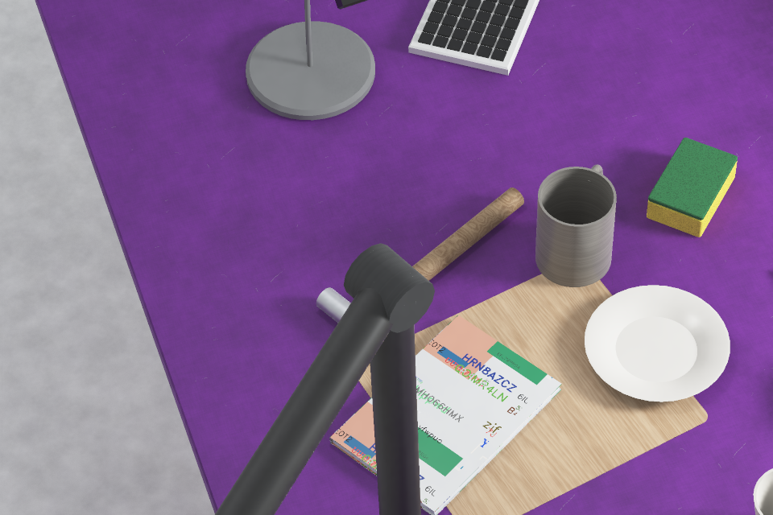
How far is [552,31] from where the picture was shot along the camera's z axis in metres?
2.966

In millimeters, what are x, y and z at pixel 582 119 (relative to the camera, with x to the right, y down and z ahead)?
(239, -168, 2872)

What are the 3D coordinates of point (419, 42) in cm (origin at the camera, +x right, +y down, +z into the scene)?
(4.2, -26.9, 293.9)

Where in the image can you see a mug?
(575,226)

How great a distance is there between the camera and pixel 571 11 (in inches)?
117.61

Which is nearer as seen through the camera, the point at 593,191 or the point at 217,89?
the point at 593,191

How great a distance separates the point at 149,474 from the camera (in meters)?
3.566

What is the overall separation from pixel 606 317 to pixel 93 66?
74.4cm

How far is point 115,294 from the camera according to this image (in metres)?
3.783

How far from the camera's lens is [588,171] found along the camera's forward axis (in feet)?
8.783

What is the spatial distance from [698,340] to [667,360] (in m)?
0.045

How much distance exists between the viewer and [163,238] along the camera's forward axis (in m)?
2.770

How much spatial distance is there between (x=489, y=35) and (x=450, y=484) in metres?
0.667

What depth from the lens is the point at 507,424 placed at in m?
2.579

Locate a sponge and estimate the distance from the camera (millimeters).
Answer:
[692, 187], 2751 millimeters

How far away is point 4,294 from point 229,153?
1.045 meters

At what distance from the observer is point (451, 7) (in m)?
2.973

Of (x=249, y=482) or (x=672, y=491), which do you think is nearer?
(x=249, y=482)
